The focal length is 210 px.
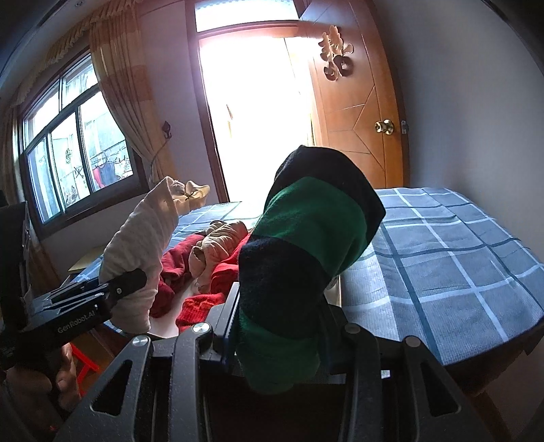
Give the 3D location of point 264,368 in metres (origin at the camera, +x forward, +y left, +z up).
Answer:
(0.084, 0.005, -0.062)

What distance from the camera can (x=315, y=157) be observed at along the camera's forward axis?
0.331 feet

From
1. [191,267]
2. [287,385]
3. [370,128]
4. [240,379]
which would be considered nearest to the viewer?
[287,385]

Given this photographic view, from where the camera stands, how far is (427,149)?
586mm

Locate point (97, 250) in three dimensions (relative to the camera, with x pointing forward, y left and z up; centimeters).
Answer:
(137.8, 158.6, -14.3)

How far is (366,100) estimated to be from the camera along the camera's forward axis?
0.74 metres

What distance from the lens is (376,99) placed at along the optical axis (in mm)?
676

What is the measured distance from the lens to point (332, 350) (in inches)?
2.67

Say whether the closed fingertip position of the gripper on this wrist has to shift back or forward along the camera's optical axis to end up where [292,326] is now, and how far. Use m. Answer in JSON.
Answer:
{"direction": "back", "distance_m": 0.049}

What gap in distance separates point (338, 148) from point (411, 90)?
2.142ft

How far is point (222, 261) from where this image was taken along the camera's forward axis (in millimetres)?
300

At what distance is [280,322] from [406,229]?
38.7 centimetres

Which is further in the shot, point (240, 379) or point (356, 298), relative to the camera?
point (356, 298)

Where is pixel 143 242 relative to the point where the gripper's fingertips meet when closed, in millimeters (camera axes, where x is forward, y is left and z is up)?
(38, 123, 29)

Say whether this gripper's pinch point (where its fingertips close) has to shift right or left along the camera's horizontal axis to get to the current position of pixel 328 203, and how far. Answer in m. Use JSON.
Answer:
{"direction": "right", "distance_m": 0.022}

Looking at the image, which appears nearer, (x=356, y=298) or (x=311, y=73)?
(x=356, y=298)

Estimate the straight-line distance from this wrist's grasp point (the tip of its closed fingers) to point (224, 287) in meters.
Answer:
0.15

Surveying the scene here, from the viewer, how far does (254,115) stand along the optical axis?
2.05 metres

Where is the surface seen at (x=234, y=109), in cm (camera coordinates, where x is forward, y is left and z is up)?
(187.1, 41.5, 130.1)

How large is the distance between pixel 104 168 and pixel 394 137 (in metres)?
2.22

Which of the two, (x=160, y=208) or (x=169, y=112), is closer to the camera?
(x=160, y=208)

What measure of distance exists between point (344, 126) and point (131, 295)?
1.19m

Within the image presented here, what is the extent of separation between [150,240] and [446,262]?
39.6cm

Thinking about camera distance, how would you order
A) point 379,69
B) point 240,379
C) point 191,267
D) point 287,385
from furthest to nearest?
point 379,69
point 191,267
point 240,379
point 287,385

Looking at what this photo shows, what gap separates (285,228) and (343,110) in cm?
116.5

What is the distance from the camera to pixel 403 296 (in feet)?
0.71

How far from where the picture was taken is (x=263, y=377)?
0.276 ft
